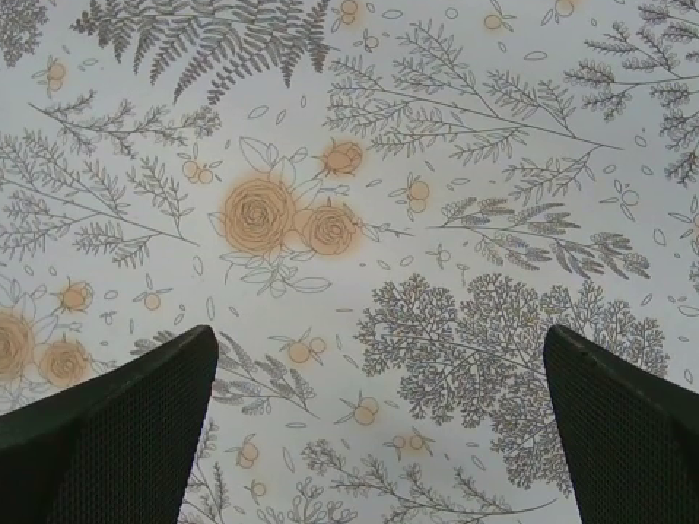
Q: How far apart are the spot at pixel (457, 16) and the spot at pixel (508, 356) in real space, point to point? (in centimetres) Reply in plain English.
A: A string stretched from the spot at pixel (457, 16) to the spot at pixel (508, 356) would measure 18.1 cm.
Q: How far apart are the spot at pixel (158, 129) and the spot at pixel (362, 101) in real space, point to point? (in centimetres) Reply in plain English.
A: A string stretched from the spot at pixel (158, 129) to the spot at pixel (362, 101) would measure 11.8 cm.
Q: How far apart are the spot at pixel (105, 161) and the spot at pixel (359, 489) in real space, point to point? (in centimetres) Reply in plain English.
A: A string stretched from the spot at pixel (105, 161) to the spot at pixel (359, 489) would measure 23.2 cm.
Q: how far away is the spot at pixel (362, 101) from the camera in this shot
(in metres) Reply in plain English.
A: The distance from the camera to the spot at pixel (362, 101) is 0.309 m.
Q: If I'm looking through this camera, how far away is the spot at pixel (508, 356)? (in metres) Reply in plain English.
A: The spot at pixel (508, 356) sits 0.286 m from the camera.
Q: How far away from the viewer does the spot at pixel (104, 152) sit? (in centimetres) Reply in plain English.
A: The camera is separated from the spot at pixel (104, 152) by 33.8 cm.
